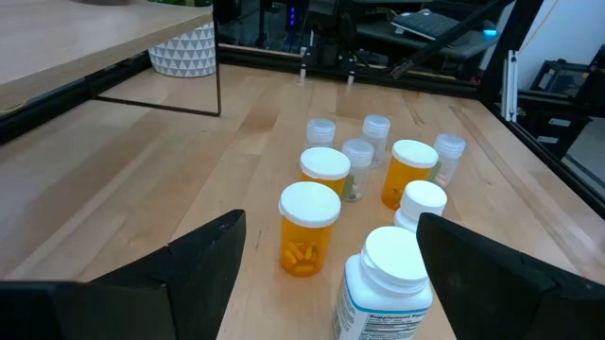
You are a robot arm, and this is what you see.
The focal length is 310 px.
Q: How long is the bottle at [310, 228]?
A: roughly 8.0 cm
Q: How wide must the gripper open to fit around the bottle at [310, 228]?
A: roughly 4.0 cm
